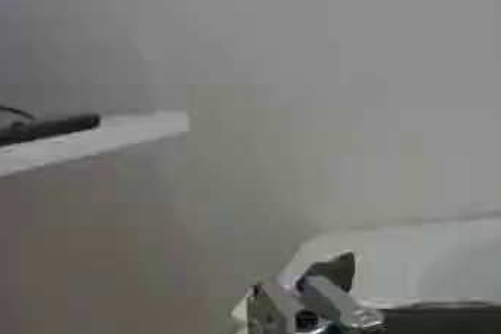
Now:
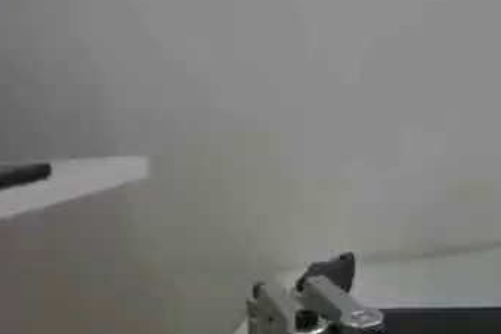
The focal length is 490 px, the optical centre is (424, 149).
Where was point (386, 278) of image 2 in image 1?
[414, 241]
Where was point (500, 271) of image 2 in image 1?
out of view
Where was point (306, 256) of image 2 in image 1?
[335, 220]
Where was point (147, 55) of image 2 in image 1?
[179, 21]
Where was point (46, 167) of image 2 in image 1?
[92, 118]
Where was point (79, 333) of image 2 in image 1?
[119, 291]
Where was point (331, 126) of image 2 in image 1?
[360, 91]
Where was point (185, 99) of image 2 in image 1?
[217, 65]
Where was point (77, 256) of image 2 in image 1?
[116, 218]
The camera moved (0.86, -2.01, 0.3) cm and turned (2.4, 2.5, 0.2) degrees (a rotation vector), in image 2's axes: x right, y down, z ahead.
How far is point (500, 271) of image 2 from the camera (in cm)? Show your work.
Match in image 1: out of view, so can't triangulate
Depth by eye ≈ 64.0 cm
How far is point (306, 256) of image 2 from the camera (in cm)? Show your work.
Match in image 1: (335, 220)
Lens distortion: small
With the camera's turn undone = (335, 220) rotated by (-2.4, -2.5, -0.2) degrees = (312, 242)
Disparity in y = 242 − 256 = -14 px
Pixels from centre = 242 − 149 = 93 px
Depth = (focal length × move down − pixels from centre × move ahead) ÷ disparity = (490 × (-2.01) − 93 × 0.3) ÷ (-14) = (-984.9 − 27.9) ÷ (-14) = -1012.8 ÷ (-14) = 72.3 cm
